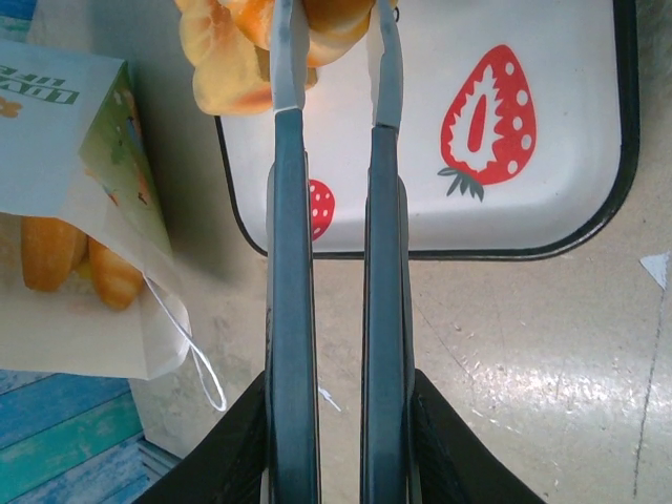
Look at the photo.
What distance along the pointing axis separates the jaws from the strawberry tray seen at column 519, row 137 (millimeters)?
Close to 116 millimeters.
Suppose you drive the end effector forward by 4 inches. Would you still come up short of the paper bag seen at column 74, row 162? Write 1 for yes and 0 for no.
1
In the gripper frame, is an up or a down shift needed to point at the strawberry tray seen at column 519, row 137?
Move up.
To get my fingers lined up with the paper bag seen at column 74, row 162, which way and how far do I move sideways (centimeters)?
Roughly 17.3 centimeters left.
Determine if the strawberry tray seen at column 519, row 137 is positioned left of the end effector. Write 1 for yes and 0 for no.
0
